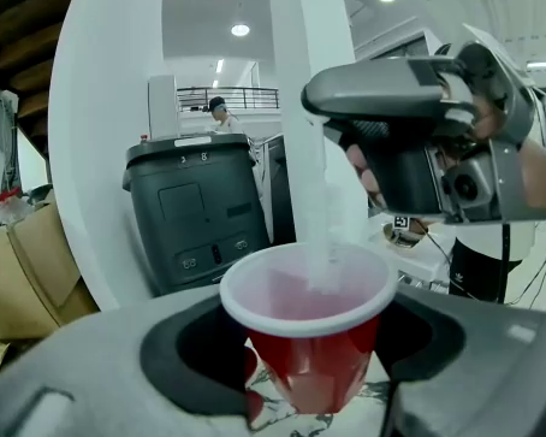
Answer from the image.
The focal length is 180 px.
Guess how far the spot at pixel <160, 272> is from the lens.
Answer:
28.9 in.
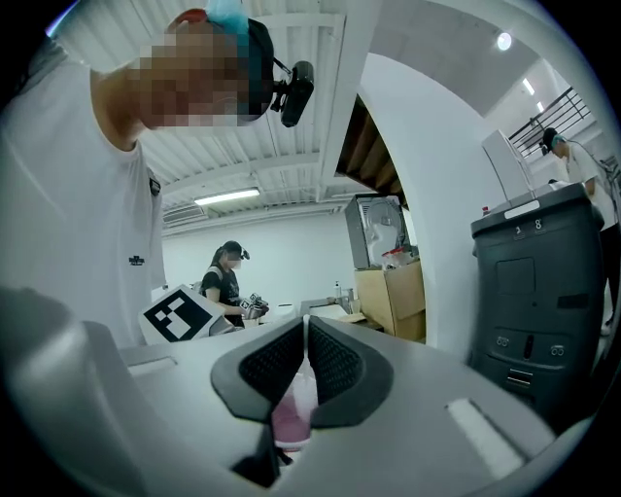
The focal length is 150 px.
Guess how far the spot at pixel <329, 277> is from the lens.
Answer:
130.8 in.
